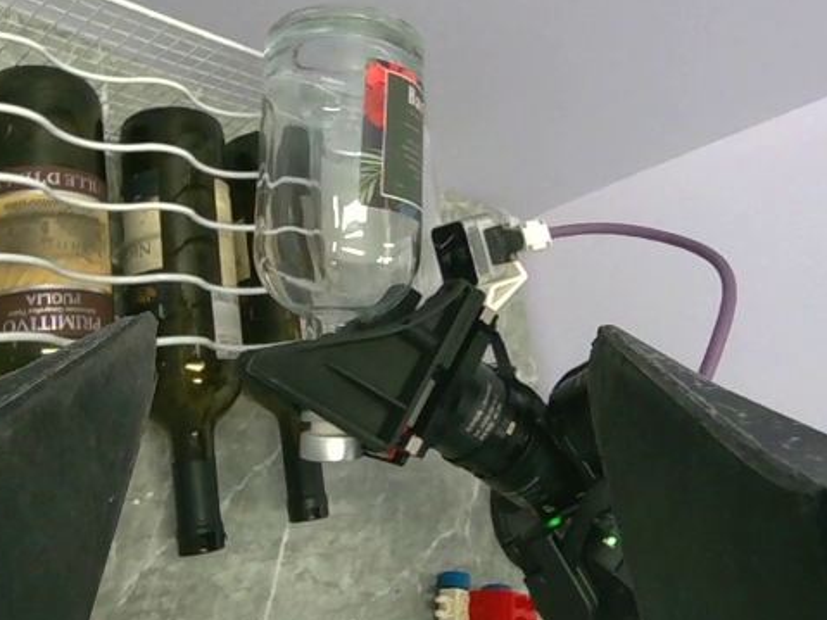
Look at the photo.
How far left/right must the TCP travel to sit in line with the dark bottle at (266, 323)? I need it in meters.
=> 0.087 m left.
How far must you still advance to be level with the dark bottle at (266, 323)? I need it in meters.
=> 0.201 m.
